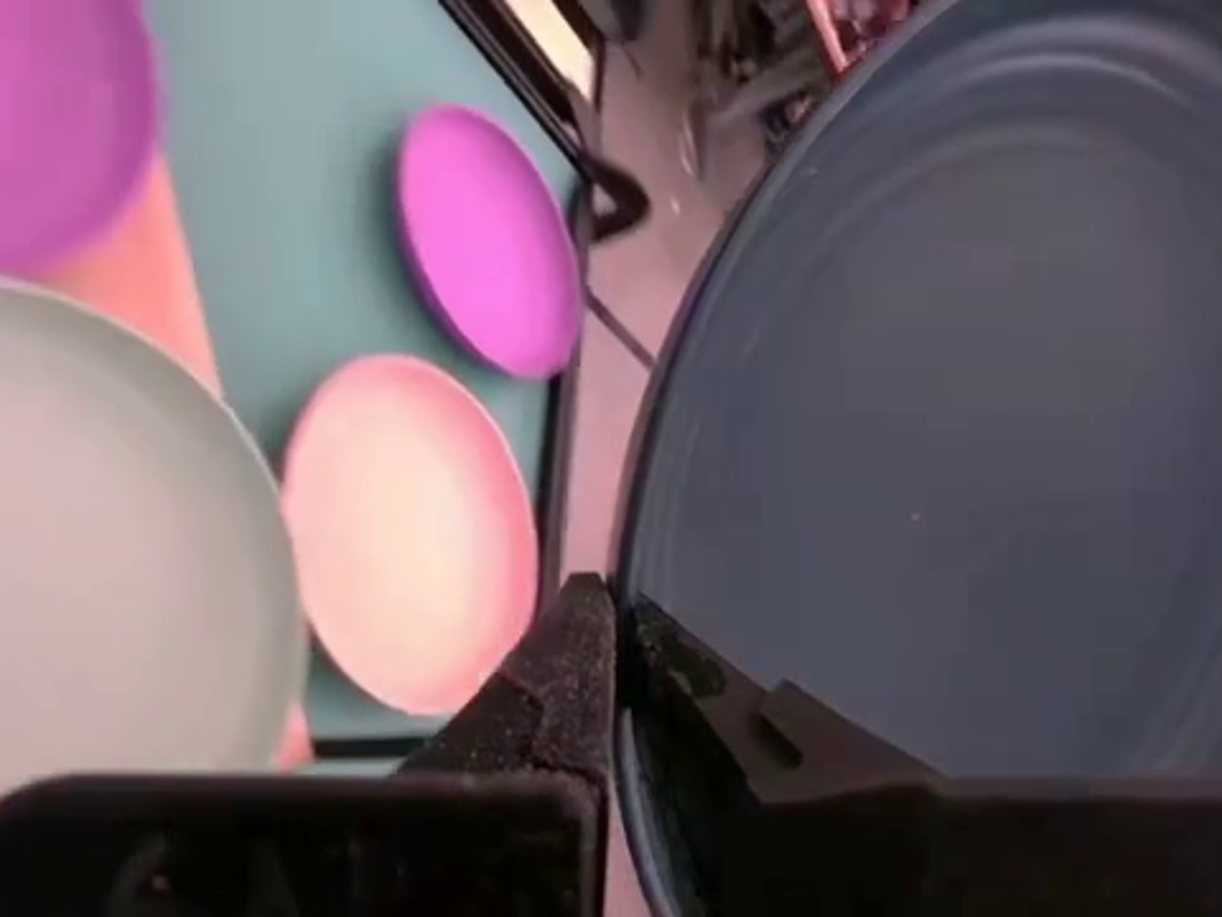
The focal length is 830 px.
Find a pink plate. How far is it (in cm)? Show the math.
Position in the image: (482, 220)
Endpoints: (434, 107), (541, 374)
Size in the image = √((541 − 434)² + (374 − 107)²) = 288 px
Actual size ≈ 18.8 cm
Distance = focal length × actual size ÷ size in the image = 830 × 18.8 ÷ 288 = 54.2 cm
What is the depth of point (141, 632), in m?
0.29
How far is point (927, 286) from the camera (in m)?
0.12
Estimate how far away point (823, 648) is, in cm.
13.1
